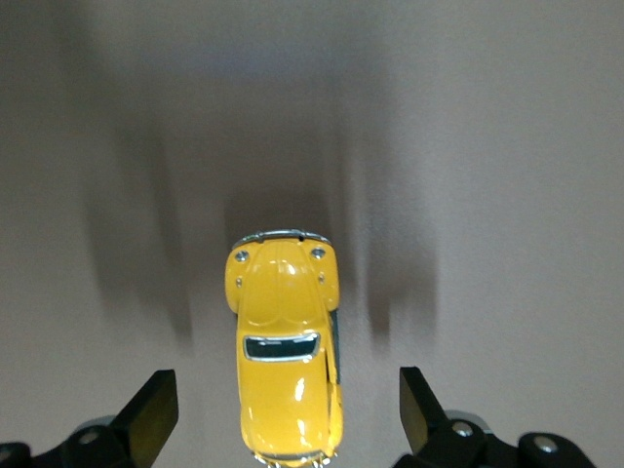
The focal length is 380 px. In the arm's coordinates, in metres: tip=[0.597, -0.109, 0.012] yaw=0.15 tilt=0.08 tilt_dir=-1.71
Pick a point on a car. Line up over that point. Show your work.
Car: at (286, 341)
Where the gripper would land: (289, 372)
Offset right in the image ≈ 0.001 m
Offset up in the image ≈ 0.026 m
Image right, in the arm's axes = (cos(yaw), sin(yaw)) = (cos(0.15), sin(0.15)) = (0.989, 0.149)
Image up, in the arm's axes = (-sin(yaw), cos(yaw)) = (-0.149, 0.989)
Move = offset right × image right + offset up × image up = 0.001 × (0.989, 0.149) + 0.026 × (-0.149, 0.989) = (-0.003, 0.026) m
New position = tip + move = (0.597, -0.109) + (-0.003, 0.026) = (0.594, -0.083) m
Distance to move = √((-0.003)² + 0.026²) = 0.026 m
Lined up before moving (within 0.02 m)? 0.026 ≥ 0.02, so no
